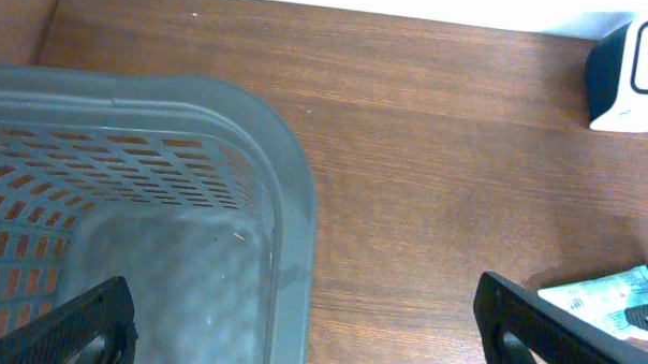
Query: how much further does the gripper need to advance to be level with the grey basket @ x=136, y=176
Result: 8.0 inches
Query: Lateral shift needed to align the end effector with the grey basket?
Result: left 5.9 inches
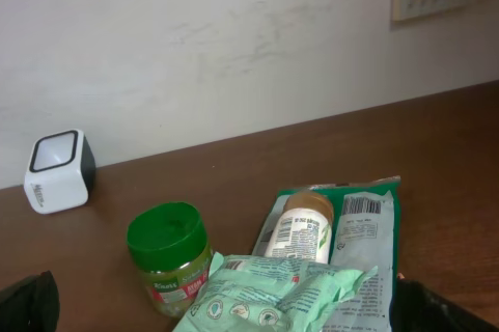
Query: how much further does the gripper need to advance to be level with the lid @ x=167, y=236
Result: 6.0 inches
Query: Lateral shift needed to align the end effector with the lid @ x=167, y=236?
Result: left 1.6 inches
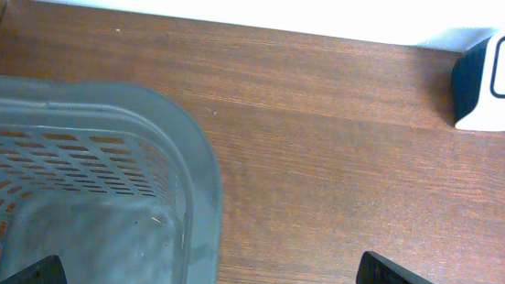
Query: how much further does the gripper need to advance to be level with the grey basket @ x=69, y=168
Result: 8.0 inches
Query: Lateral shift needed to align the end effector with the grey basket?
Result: left 5.9 inches
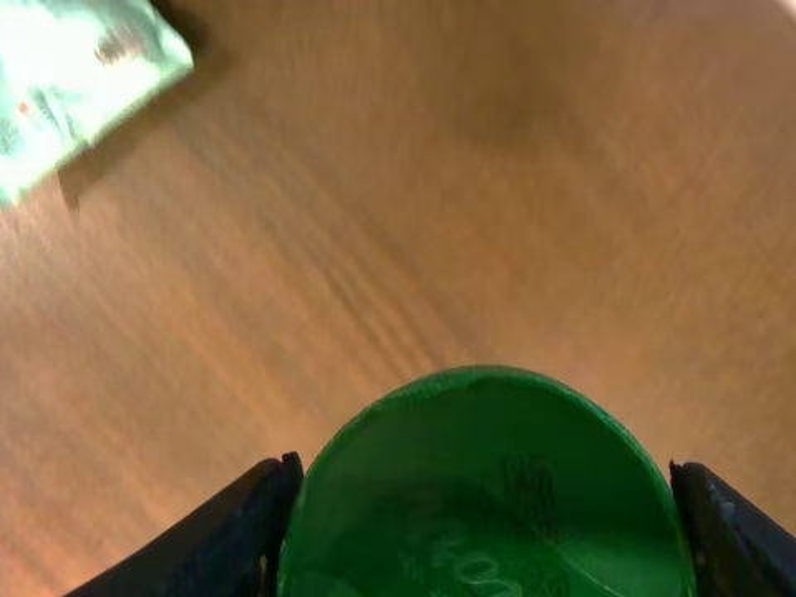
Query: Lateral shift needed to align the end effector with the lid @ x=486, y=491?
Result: right 0.1 inches
